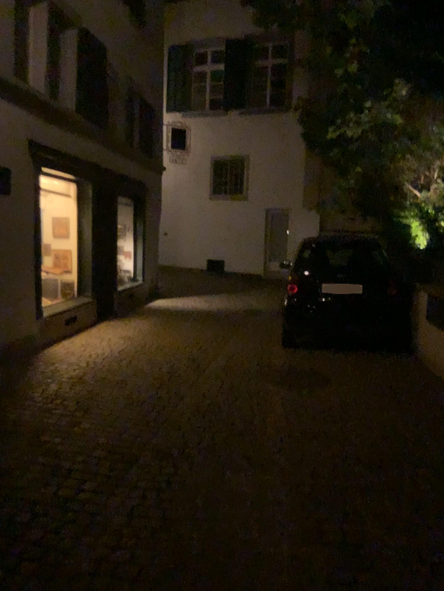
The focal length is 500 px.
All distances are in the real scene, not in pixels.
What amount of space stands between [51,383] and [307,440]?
2.47 m

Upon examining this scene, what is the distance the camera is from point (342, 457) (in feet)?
11.3

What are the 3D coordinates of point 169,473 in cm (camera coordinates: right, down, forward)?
(-33, 117, 318)

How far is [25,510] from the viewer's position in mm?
2686

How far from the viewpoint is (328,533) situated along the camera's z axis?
254cm

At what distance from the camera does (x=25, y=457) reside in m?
3.28

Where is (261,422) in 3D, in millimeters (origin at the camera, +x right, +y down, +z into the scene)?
(328, 1089, 4074)

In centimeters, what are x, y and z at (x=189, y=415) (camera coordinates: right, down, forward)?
(-26, 107, 421)

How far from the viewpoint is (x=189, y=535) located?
250 centimetres

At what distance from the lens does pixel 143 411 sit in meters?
4.27

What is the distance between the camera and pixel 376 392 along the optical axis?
470 cm

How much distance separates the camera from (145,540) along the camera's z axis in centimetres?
247

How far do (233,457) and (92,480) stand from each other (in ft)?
3.09

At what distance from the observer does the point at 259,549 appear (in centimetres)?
241
